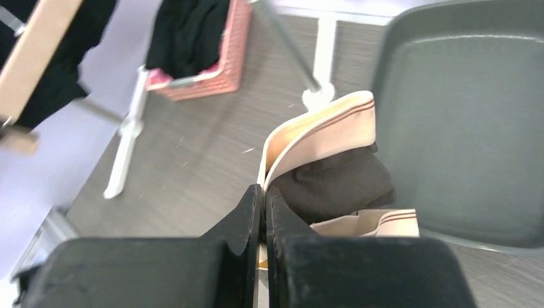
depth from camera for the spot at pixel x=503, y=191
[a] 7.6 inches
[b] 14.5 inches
b
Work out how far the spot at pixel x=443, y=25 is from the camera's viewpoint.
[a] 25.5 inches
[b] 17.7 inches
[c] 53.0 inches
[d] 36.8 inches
b
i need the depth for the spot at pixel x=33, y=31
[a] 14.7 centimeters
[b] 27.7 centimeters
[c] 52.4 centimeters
b
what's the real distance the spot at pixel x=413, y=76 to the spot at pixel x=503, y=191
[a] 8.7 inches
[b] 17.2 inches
a
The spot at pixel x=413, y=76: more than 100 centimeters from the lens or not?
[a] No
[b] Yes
a
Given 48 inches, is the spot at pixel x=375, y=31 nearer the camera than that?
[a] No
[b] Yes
b
